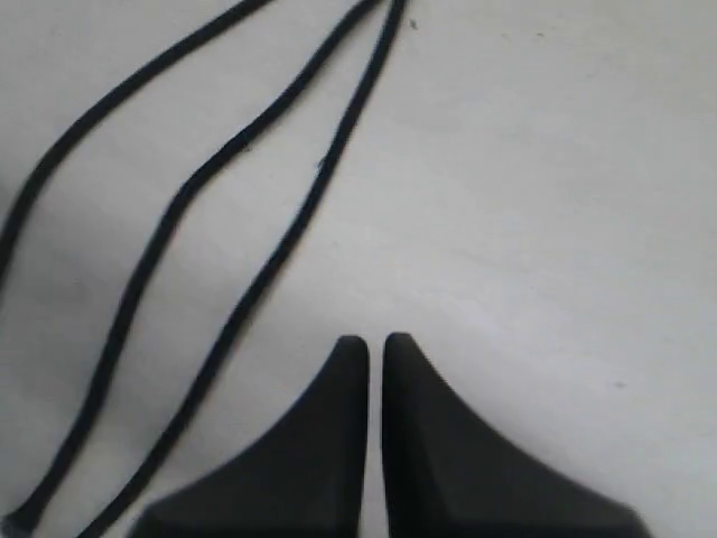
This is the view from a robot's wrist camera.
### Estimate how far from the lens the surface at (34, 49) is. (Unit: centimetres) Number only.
28.9

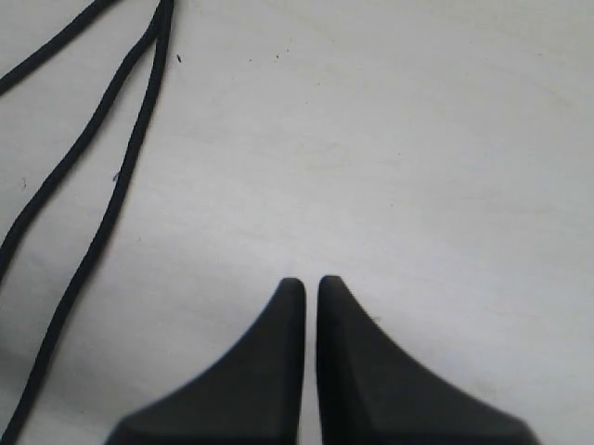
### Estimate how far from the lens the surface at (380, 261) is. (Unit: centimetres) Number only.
24.4

